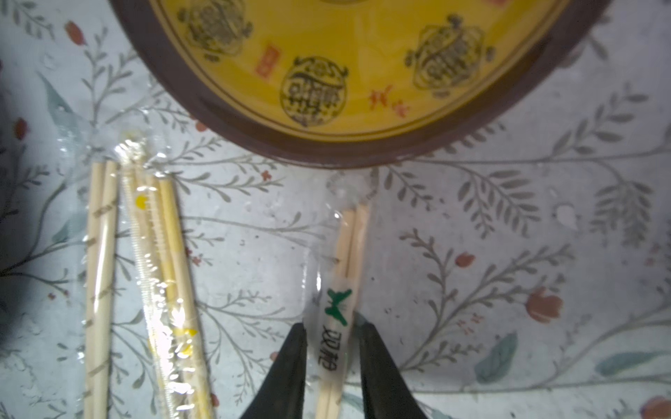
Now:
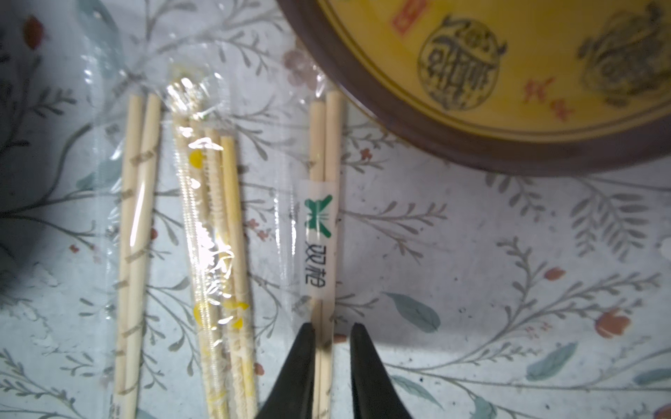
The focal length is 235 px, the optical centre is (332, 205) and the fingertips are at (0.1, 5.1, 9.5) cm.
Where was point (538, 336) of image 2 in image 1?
[472, 329]
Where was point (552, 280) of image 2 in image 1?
[464, 266]
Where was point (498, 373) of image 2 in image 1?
[446, 378]
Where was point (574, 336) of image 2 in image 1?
[509, 325]
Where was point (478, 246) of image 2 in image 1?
[384, 243]
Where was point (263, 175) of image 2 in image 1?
[189, 207]
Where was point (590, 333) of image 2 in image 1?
[525, 319]
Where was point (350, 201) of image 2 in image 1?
[262, 218]
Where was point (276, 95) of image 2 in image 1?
[189, 141]
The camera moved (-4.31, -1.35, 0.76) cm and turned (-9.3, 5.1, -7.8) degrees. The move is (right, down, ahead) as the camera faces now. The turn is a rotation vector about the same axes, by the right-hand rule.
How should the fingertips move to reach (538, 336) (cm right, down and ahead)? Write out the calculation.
Match in image 1: (472, 329)
Lens distortion: small
Without the rotation = (472, 329) rotated by (9.3, -5.1, 7.8) degrees = (423, 294)
Shift in x = 423 - 538 = -115 px
Pixels from centre = 423 - 332 = 91 px
Depth = (focal length * move right - pixels from centre * move ahead) / shift = (235 * (-4.31) - 91 * 0.76) / (-115) = (-1012.85 - 69.16) / (-115) = -1082.01 / (-115) = 9.4 cm
Right of the camera ≈ 8.2 cm
Down from the camera ≈ 4.9 cm
From the fingertips = (right, down, depth) - fingertips = (8.2, 4.9, 9.4) - (0.1, 5.1, 9.5) = (8.1, -0.2, -0.1) cm
Between the fingers? no
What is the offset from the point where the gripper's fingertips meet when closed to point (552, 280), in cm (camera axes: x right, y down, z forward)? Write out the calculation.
Match in image 1: (464, 266)
Lens distortion: small
Without the rotation = (464, 266) rotated by (9.3, -5.1, 7.8) degrees = (428, 240)
Shift in x = 428 - 552 = -124 px
Pixels from centre = 428 - 332 = 96 px
Depth = (focal length * move right - pixels from centre * move ahead) / shift = (235 * (-4.31) - 96 * 0.76) / (-124) = (-1012.85 - 72.96) / (-124) = -1085.81 / (-124) = 8.8 cm
Right of the camera ≈ 8.3 cm
Down from the camera ≈ 2.6 cm
From the fingertips = (right, down, depth) - fingertips = (8.3, 2.6, 8.8) - (0.1, 5.1, 9.5) = (8.2, -2.5, -0.7) cm
Between the fingers? no
